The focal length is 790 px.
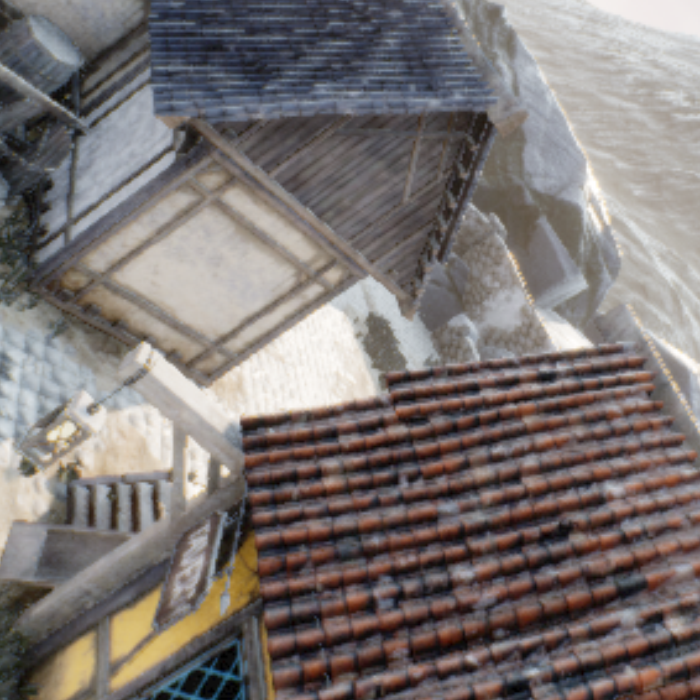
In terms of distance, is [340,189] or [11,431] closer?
[11,431]

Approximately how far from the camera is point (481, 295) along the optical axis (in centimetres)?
2358

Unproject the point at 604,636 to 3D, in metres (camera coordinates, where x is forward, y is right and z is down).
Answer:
(5.62, 1.80, 1.95)

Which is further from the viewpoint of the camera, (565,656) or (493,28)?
(493,28)

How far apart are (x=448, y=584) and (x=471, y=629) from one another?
0.34m

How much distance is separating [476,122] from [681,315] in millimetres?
46618

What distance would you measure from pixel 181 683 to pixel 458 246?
19267 millimetres

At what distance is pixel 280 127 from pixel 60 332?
143 inches

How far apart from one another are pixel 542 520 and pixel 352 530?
1.48 meters

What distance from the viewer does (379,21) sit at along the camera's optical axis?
10159 mm

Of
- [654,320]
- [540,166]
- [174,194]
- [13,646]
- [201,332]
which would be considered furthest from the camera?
[654,320]

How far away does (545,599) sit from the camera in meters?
5.92

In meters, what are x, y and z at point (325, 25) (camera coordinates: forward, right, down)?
(10.06, -0.30, -4.28)

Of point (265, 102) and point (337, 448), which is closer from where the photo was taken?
point (337, 448)

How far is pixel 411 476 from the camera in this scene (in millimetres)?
6461

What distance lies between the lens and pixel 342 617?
5.80 m

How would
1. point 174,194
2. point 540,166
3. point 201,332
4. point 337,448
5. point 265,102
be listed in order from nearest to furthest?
point 337,448 → point 265,102 → point 174,194 → point 201,332 → point 540,166

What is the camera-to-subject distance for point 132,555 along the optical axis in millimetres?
7265

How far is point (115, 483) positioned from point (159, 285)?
2.66m

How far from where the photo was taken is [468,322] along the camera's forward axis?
74.2ft

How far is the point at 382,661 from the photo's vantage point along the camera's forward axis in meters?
5.63

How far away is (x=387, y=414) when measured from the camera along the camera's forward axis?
6793 millimetres

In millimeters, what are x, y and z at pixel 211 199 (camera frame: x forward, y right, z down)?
(9830, -1609, -1889)
